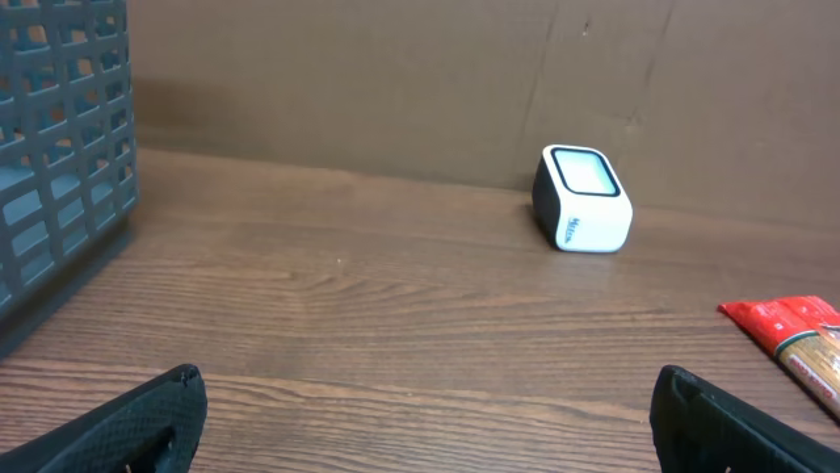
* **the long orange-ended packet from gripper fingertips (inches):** 17
